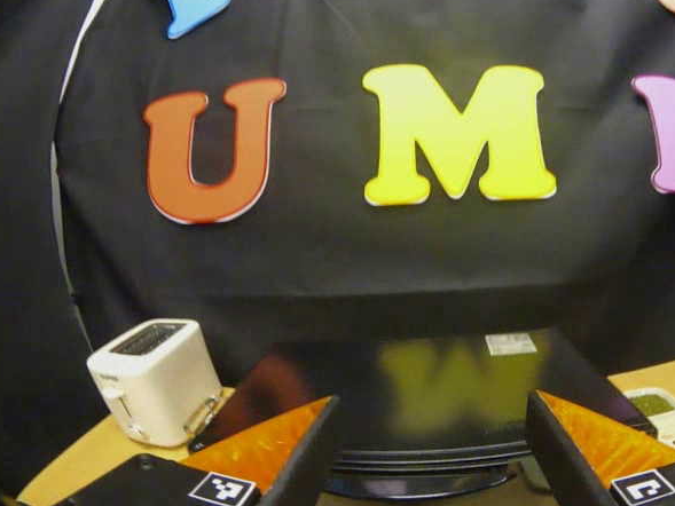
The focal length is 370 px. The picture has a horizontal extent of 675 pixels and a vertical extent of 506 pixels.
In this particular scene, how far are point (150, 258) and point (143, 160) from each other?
21.3 centimetres

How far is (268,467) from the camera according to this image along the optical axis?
0.091m

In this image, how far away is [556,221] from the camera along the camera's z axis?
522mm

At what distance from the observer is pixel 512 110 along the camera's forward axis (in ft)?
1.718

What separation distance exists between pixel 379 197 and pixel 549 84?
0.388 meters

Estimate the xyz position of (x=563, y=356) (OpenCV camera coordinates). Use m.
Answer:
(0.191, 0.107, 0.263)

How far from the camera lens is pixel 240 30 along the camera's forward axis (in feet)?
1.940

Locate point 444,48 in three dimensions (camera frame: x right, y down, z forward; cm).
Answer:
(16.1, -41.3, 53.4)

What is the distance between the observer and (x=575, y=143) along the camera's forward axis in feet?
1.657

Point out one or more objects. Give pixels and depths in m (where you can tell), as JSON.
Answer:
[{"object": "white toaster", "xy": [154, 381], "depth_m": 0.396}, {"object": "curved handle", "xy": [422, 485]}]

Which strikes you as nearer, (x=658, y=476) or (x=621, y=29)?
(x=658, y=476)

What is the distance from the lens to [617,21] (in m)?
0.435

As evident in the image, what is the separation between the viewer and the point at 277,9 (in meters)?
0.574

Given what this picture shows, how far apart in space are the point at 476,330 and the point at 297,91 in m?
0.560

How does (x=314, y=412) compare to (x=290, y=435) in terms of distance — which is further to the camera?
(x=314, y=412)

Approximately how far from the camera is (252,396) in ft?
0.926

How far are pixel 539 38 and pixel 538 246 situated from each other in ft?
1.505

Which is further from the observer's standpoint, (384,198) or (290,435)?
(384,198)
